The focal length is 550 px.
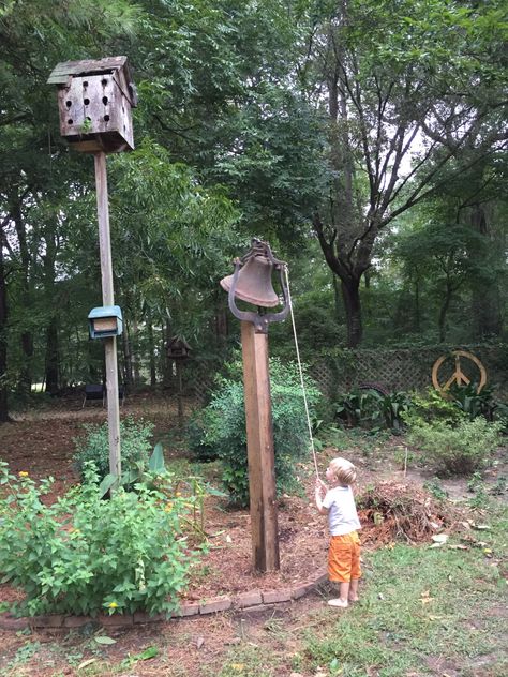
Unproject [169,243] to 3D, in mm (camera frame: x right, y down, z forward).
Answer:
(-871, -981, 5648)

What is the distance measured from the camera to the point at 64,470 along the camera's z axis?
670 cm

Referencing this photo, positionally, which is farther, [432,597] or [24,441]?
[24,441]

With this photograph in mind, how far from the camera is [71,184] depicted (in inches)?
307

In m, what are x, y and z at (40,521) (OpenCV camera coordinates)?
(-1.07, 0.92, 2.74)

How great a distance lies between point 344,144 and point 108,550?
1175 centimetres

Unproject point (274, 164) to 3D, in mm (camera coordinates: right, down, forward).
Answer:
(327, -2722, 8531)

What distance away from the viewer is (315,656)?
2.51 metres

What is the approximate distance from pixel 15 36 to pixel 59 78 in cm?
128

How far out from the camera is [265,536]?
331cm

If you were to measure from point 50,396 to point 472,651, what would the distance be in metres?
16.1

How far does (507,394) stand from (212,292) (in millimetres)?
6060

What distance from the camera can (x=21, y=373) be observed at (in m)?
12.9

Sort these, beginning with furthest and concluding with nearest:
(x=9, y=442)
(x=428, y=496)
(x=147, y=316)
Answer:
(x=9, y=442) > (x=147, y=316) > (x=428, y=496)

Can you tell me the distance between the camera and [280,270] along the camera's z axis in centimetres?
361

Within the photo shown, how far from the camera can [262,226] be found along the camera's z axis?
29.9 feet

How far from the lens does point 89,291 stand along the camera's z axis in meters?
8.12

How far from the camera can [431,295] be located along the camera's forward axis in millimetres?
16703

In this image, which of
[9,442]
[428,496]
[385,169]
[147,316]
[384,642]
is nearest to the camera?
[384,642]

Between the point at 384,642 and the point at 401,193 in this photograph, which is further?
the point at 401,193

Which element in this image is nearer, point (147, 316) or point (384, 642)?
point (384, 642)

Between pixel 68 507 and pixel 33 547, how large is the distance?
25 centimetres

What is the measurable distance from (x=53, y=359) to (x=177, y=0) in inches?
449
